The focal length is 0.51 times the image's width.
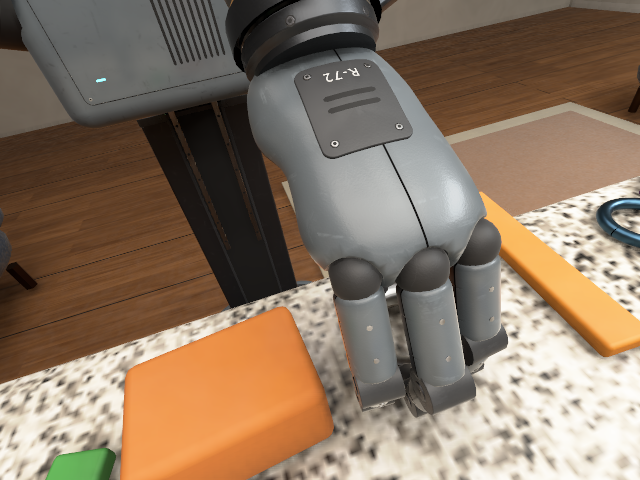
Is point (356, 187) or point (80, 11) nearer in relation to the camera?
point (356, 187)

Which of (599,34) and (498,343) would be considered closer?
(498,343)

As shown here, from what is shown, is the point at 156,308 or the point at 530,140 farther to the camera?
the point at 530,140

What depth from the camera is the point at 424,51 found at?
167.88 inches

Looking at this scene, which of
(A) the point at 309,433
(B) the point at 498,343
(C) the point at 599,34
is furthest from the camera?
(C) the point at 599,34

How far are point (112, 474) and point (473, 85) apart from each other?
3.703 m

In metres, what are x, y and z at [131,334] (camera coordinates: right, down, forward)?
(-0.825, 0.414, 1.479)

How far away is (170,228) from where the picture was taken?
2.056 m

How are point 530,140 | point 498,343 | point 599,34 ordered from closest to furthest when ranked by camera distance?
1. point 498,343
2. point 530,140
3. point 599,34

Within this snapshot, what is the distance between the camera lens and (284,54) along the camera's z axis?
127 mm

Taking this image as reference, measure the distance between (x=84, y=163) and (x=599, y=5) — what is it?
21.853ft

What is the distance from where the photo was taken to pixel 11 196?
270.4 centimetres

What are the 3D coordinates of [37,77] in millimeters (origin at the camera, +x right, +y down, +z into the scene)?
(-3100, -1783, 3708)

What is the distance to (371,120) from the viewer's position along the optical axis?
120 millimetres

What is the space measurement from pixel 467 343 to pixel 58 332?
1.927 meters

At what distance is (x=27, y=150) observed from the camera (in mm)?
3483

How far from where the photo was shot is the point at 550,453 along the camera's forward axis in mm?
162

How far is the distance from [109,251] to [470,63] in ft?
12.669

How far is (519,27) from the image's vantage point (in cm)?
451.8

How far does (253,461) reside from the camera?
0.517ft

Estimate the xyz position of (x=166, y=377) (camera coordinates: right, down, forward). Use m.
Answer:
(-0.075, 0.067, 0.164)

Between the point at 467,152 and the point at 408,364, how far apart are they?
7.642ft

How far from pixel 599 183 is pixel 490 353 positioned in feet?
7.224
